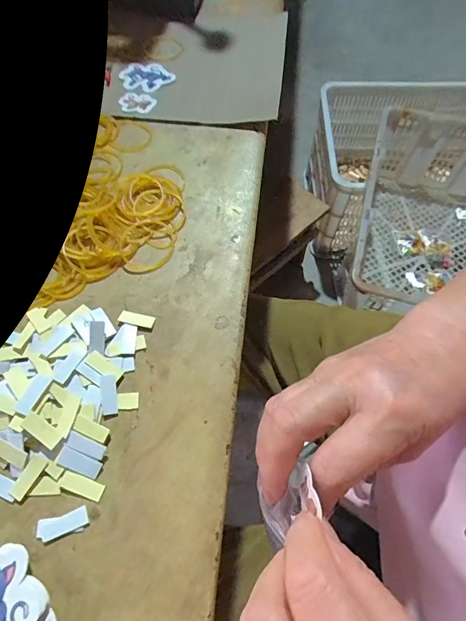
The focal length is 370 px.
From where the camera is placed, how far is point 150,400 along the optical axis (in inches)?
10.53

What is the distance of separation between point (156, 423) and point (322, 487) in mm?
127

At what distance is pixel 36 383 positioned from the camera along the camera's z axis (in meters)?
0.26

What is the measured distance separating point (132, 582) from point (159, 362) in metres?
0.14

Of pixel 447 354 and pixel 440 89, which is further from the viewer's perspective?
pixel 440 89

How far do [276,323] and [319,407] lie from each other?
35.2 cm

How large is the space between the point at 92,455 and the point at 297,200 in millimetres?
811

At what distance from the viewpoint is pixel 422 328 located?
0.23 metres

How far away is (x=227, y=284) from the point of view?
310mm

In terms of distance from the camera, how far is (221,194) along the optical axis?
0.35m

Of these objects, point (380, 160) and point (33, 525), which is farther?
point (380, 160)

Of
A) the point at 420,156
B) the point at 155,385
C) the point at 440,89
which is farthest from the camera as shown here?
the point at 440,89

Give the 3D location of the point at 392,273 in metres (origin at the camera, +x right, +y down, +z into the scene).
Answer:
(0.341, -0.078, 0.790)

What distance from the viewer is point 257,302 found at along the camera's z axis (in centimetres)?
58.6

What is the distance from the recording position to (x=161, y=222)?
1.084 feet

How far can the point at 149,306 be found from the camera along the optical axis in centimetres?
30.1

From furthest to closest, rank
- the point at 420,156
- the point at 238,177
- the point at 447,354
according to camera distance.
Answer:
the point at 420,156, the point at 238,177, the point at 447,354

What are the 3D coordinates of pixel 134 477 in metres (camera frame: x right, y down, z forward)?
(-0.065, 0.110, 0.244)

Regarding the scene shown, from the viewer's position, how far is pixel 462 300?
245 millimetres

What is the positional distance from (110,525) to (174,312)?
0.501ft

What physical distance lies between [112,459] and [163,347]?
0.09 m

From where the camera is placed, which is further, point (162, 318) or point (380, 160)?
point (380, 160)

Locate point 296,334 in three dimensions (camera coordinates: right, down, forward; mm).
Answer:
(88, 34, 514)
